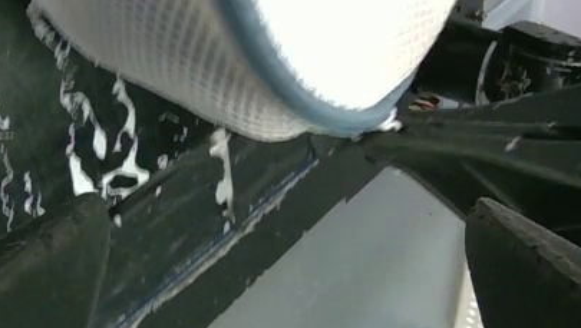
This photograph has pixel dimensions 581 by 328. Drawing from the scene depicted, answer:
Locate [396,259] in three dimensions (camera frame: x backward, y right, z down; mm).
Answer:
(-618, 105, 94)

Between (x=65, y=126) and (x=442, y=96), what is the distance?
1.015 feet

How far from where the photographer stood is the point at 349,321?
57.9 cm

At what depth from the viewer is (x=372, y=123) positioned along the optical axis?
8.51 inches

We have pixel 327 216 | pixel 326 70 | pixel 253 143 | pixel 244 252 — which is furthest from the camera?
pixel 327 216

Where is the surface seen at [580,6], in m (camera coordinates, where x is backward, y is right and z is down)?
(-0.687, 0.328, -0.178)

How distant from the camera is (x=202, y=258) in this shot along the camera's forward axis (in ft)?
1.230

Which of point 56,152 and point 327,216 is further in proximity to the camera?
point 327,216

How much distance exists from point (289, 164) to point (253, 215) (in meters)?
0.043

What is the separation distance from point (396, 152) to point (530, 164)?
0.046 m

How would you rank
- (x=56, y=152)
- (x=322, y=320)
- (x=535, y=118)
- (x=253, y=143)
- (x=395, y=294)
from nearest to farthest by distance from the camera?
(x=535, y=118) → (x=56, y=152) → (x=253, y=143) → (x=322, y=320) → (x=395, y=294)

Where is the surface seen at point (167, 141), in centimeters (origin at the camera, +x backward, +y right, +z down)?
(-31.9, -6.3, -1.2)

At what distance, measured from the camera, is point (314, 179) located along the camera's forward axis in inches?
17.50

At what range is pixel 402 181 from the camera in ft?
1.860

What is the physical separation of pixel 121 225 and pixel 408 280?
1.362ft

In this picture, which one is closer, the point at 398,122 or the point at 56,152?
the point at 398,122

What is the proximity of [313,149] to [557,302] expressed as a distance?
0.335 metres

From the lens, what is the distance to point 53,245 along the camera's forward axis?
0.384ft

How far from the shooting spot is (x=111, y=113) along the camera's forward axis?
0.285m

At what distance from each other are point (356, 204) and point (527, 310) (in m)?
0.397

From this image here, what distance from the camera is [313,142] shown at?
0.427m

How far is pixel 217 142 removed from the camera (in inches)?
13.84
